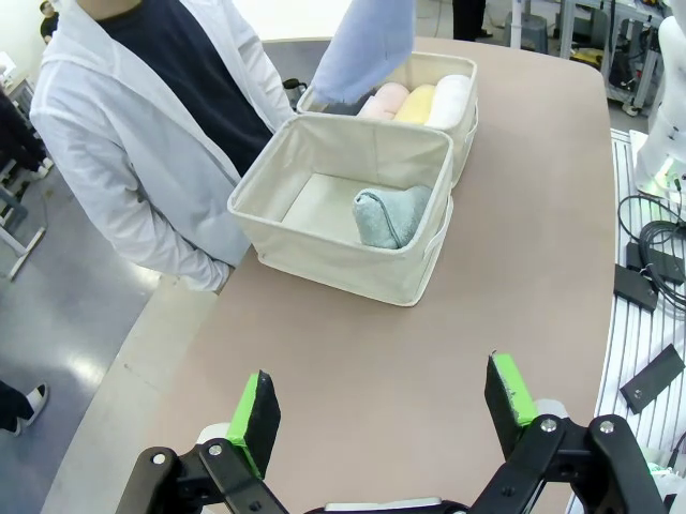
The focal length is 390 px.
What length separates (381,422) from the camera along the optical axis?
469 millimetres

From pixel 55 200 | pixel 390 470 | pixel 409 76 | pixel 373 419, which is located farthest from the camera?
pixel 55 200

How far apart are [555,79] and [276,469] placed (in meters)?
0.994

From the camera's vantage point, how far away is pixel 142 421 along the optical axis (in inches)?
54.99

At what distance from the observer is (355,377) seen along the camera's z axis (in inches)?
20.04

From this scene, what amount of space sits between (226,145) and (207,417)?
0.434 meters

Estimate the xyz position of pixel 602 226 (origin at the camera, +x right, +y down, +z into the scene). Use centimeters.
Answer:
(43.8, -6.0, 54.9)

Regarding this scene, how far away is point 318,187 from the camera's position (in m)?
0.701

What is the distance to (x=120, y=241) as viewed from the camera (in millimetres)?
539

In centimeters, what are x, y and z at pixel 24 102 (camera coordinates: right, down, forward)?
(-332.8, -167.5, 281.3)

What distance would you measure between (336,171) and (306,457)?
18.94 inches

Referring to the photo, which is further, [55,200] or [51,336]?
[55,200]

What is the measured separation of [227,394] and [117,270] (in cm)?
177.7

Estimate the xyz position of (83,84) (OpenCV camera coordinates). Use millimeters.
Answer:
(-335, -230, 385)

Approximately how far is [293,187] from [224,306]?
242 mm

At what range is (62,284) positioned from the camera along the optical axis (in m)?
1.973

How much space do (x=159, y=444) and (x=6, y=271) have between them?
288.5 centimetres

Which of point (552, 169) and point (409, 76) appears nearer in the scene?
point (552, 169)

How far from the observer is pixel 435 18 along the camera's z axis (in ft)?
9.362

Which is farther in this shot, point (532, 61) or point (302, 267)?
point (532, 61)

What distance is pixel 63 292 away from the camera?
1933mm

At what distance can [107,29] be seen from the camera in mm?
401

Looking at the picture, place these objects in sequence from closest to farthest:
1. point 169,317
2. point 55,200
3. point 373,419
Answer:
point 373,419, point 169,317, point 55,200
